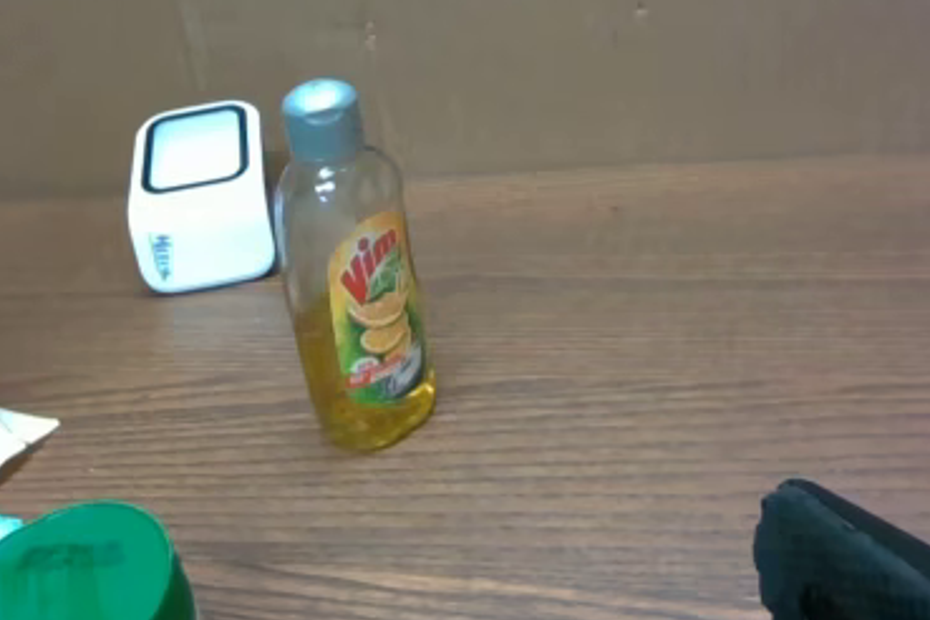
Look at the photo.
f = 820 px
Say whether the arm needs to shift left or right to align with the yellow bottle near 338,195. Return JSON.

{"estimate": "left"}

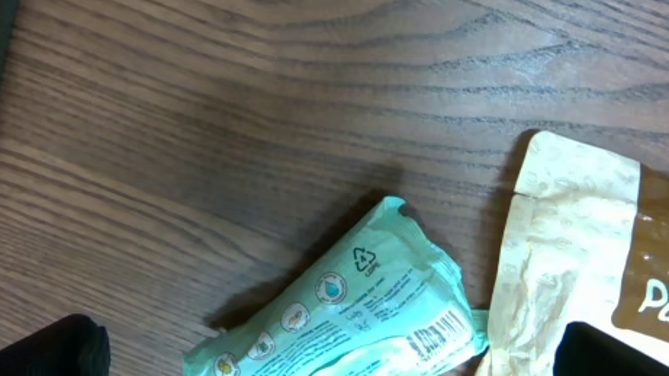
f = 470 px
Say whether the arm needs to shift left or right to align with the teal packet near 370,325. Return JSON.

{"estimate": "right"}

